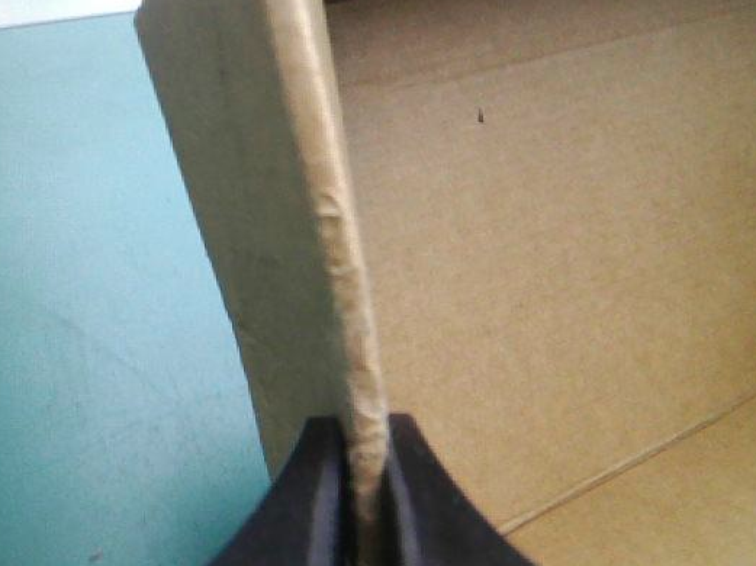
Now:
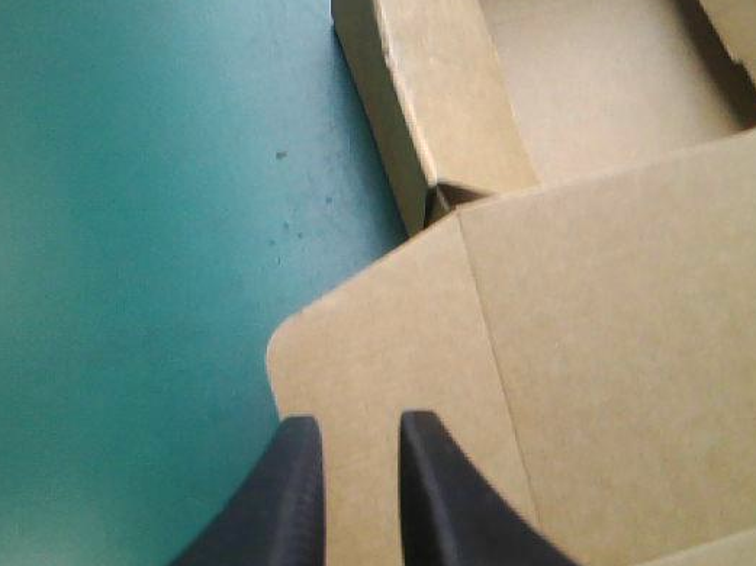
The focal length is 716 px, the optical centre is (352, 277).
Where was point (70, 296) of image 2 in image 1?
out of view
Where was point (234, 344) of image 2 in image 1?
out of view
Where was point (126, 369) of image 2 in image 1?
out of view
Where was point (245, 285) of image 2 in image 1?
out of view
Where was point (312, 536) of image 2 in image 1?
on the gripper
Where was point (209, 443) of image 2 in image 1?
out of view
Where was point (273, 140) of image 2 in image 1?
[83, 539]
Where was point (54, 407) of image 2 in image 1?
out of view
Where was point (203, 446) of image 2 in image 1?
out of view
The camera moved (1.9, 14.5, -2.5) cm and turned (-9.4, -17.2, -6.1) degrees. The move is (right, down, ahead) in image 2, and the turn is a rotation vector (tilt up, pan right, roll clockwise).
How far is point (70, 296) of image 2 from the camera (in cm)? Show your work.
Match in image 1: out of view, so can't triangulate
Depth ≈ 40.1 cm
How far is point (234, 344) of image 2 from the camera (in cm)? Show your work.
Match in image 1: out of view, so can't triangulate
Depth ≈ 39.3 cm
